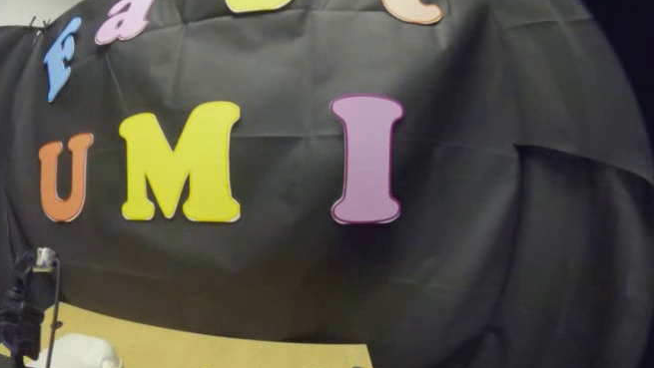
Given 30 centimetres, is pixel (x=283, y=258) nearer the camera than that? True or false?
False
How far is pixel (x=429, y=222) from me, looking through this camera? Answer in cm.
About 75.6 centimetres
how far apart pixel (x=471, y=196) and pixel (x=410, y=68)
Answer in cm.
About 37.4 centimetres
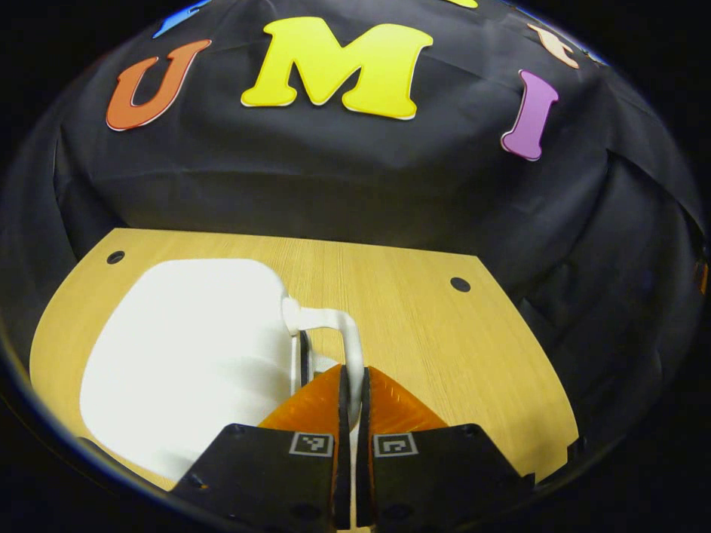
Given 15 centimetres, is the wooden table at pixel (x=460, y=355) nearer the camera than that? True or false?
False
How far is pixel (x=384, y=438) from me, looking through this camera? Answer in cm.
About 6.2 centimetres
how far apart the wooden table at pixel (x=460, y=355) and pixel (x=522, y=399)
Answer in cm.
About 16.0 centimetres
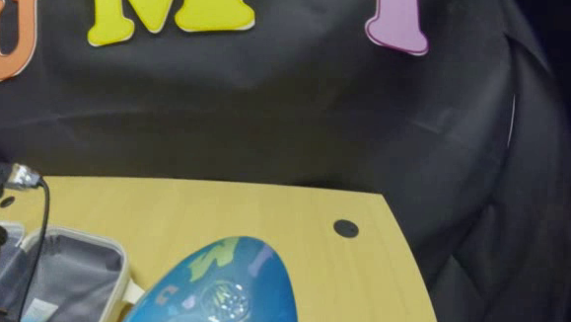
Given 90 centimetres, is pixel (x=135, y=21) nearer the camera than that? True or false?
True
How far is pixel (x=410, y=85) from me, looking through this camera? Answer in cm.
About 66.7 centimetres
how far apart pixel (x=394, y=108) and pixel (x=296, y=172)
Answer in cm.
About 28.5 centimetres
